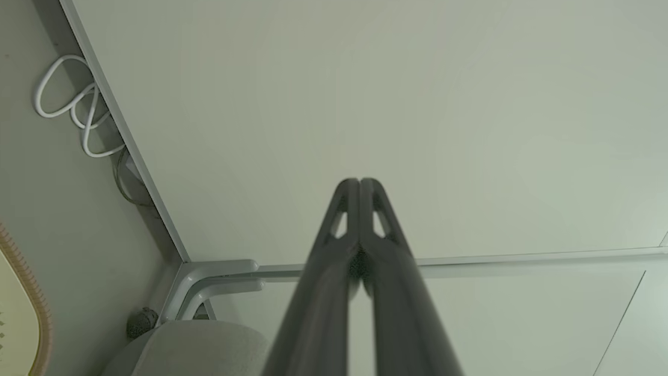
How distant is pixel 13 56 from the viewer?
22.31 inches

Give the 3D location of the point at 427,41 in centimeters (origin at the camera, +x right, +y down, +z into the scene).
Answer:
(15.2, -24.0, 57.6)

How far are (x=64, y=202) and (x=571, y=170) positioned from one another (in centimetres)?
95.5

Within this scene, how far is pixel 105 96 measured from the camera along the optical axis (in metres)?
0.672

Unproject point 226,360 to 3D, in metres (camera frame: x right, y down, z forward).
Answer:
(-0.183, 0.294, 0.661)

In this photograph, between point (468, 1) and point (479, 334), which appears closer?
point (468, 1)

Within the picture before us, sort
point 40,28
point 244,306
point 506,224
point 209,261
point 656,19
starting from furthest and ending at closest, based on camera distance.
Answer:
point 244,306, point 209,261, point 506,224, point 40,28, point 656,19

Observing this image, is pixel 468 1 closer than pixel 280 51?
Yes

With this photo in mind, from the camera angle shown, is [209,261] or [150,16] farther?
[209,261]

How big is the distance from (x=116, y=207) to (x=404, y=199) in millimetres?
601

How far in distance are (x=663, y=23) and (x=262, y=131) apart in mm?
716

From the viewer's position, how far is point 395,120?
66.8 cm

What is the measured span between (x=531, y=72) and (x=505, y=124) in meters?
0.106

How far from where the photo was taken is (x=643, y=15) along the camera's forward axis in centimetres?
52.4

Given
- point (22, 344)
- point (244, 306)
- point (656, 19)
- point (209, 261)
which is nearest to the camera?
point (22, 344)

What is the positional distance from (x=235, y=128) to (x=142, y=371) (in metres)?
0.441

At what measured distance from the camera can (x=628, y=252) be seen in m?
0.846

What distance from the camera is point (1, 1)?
54.2cm

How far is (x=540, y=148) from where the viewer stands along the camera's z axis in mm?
688

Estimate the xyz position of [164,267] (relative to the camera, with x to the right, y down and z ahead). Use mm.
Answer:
(-425, 198, 978)

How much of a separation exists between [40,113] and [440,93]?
66.2 cm

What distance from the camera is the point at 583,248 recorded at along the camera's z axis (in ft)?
2.797

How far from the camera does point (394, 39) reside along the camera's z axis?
0.578 metres
